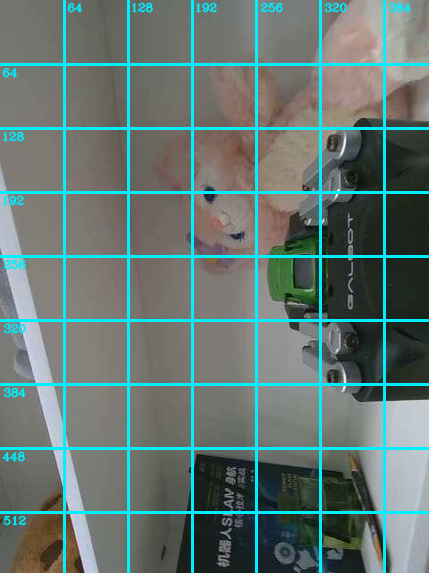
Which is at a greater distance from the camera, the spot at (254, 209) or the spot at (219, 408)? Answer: The farther one is the spot at (219, 408).
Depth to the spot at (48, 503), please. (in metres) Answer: Maybe 0.609 m.
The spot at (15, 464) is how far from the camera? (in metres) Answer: Depth: 0.637 m.
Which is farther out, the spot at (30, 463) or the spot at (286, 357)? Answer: The more distant is the spot at (30, 463).
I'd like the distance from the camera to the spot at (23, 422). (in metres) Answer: I'd say 0.597 m.
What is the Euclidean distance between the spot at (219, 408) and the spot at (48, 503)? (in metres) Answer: Looks like 0.413 m.
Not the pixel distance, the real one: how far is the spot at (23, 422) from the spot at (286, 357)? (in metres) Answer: 0.520 m
